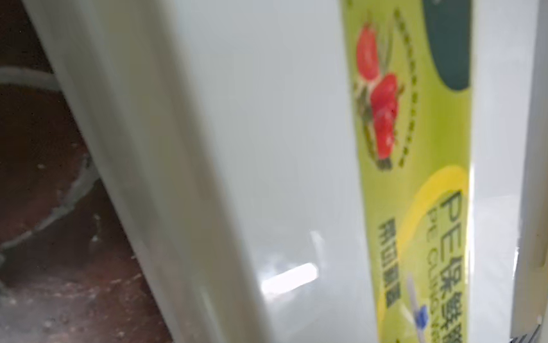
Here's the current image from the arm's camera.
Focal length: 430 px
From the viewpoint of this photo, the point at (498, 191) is 9.1 cm away.
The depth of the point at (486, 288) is 9.8 cm.
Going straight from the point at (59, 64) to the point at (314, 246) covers 8.4 cm.
